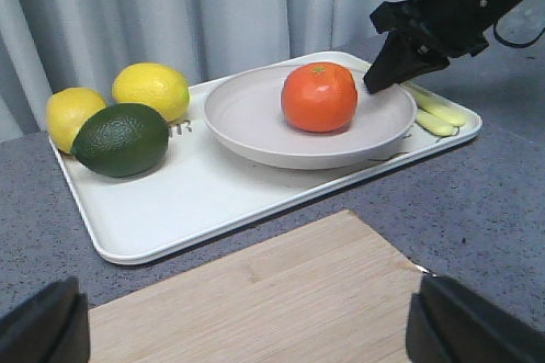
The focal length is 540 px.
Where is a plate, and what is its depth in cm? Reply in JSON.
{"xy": [243, 115], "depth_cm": 59.4}
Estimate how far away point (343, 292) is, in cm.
34.7
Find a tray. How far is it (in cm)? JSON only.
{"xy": [205, 192], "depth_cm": 47.7}
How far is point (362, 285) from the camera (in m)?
0.351
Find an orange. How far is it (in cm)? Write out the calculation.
Position in the image: (319, 91)
Edges: (281, 97), (356, 97)
Size in pixels = 356 − 281 = 75 px
Physical size ≈ 7.2 cm
Distance = focal length × physical size ÷ size in pixels = 540 × 7.2 ÷ 75 = 51.8 cm
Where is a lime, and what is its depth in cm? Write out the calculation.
Position in the image: (122, 140)
Edges: (87, 121), (160, 158)
Size in pixels = √((160 − 87)² + (158 − 121)²) = 82 px
Physical size ≈ 7.2 cm
Distance = focal length × physical size ÷ size in pixels = 540 × 7.2 ÷ 82 = 47.4 cm
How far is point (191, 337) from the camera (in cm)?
32.6
